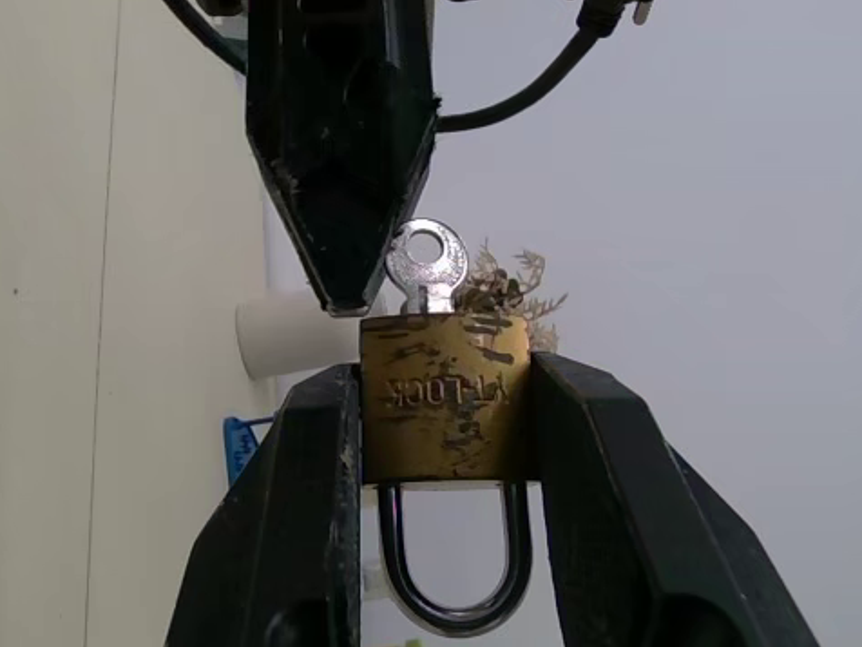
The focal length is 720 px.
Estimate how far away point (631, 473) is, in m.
0.069
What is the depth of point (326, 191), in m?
0.104
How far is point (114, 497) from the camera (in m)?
0.324
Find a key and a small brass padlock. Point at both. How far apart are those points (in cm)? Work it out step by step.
Key: at (430, 267), depth ~ 10.5 cm
Small brass padlock: at (444, 395), depth ~ 9.6 cm
Offset in the image plane ~ 1.8 cm
Depth offset = 10.5 - 9.6 = 0.9 cm
Total distance = sqrt(offset in the image plane**2 + depth offset**2) = sqrt(1.8**2 + 0.9**2) = 2.0 cm
